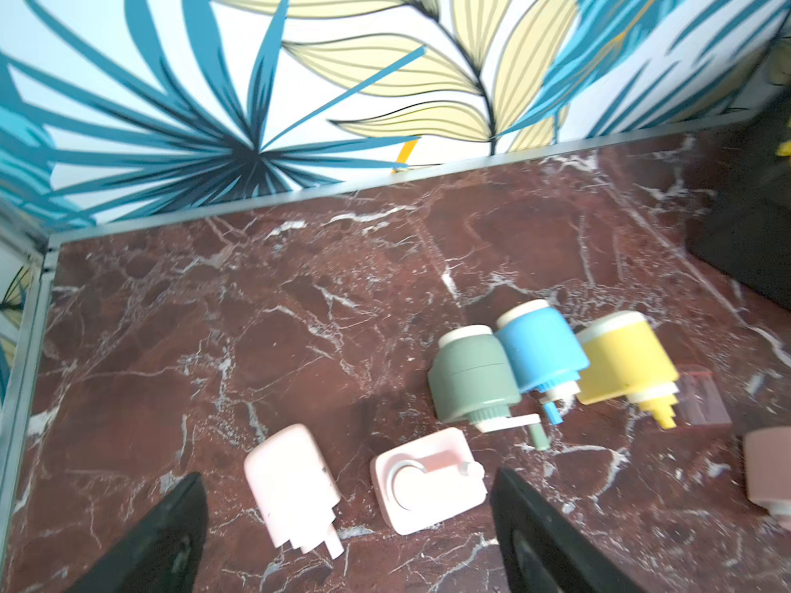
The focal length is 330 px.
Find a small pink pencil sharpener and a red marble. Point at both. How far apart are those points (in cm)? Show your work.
Small pink pencil sharpener: pixel (427, 474), depth ≈ 24.8 cm
Red marble: pixel (233, 326), depth ≈ 37.7 cm
Offset in the image plane ≈ 21.1 cm
Depth offset = 37.7 - 24.8 = 12.9 cm
Distance = √(offset in the image plane² + depth offset²) = √(21.1² + 12.9²) = 24.7 cm
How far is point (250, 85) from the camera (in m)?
0.36
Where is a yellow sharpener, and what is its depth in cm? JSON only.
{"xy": [632, 369], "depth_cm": 28.5}
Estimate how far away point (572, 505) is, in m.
0.31
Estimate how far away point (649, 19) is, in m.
0.41
